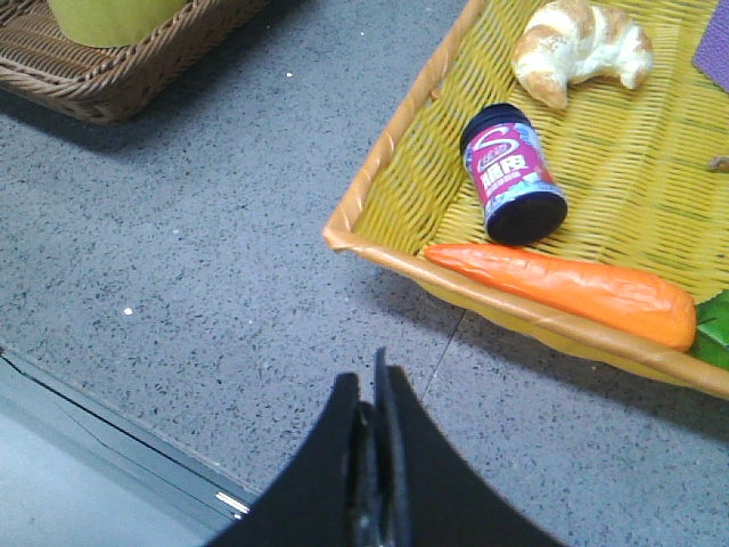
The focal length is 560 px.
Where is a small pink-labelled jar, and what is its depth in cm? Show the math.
Position in the image: (513, 178)
Edge pixels: (481, 112), (537, 241)
Size in pixels = sqrt((537 - 481)**2 + (241 - 112)**2) = 141 px
Physical size ~ 8.7 cm
Depth = focal length * physical size / size in pixels = 560 * 8.7 / 141 = 34.6 cm
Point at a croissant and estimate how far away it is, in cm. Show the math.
Position in the image: (581, 46)
Edge pixels: (513, 67), (642, 30)
Size in pixels = sqrt((642 - 513)**2 + (67 - 30)**2) = 134 px
Physical size ~ 9.6 cm
Depth = focal length * physical size / size in pixels = 560 * 9.6 / 134 = 40.1 cm
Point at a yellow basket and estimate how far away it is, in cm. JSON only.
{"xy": [392, 182], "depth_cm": 32.3}
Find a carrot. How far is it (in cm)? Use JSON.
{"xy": [565, 286], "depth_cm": 29.3}
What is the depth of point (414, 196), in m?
0.338
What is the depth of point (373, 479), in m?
0.097
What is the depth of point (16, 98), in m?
0.456
